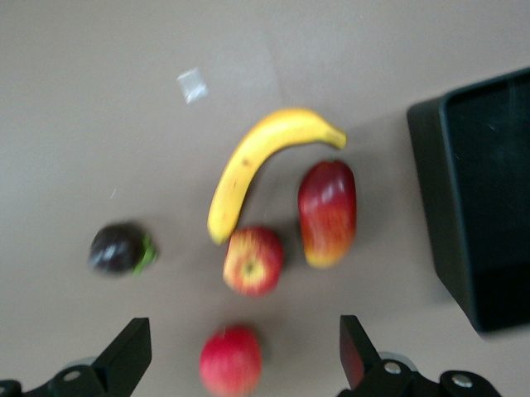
Which gripper-frame move puts the fingers right at the pomegranate?
A: right: 3 cm; up: 14 cm; forward: 20 cm
B: left: 3 cm; down: 14 cm; forward: 20 cm
C: right: 3 cm; down: 14 cm; forward: 20 cm
D: left: 3 cm; up: 14 cm; forward: 20 cm
B
Does the ray from the fingers go within 3.9 cm of the apple?
A: No
B: Yes
B
Tell me how much farther the gripper must advance to line up with the apple.
A: 33 cm
B: 61 cm
C: 18 cm
D: 113 cm
C
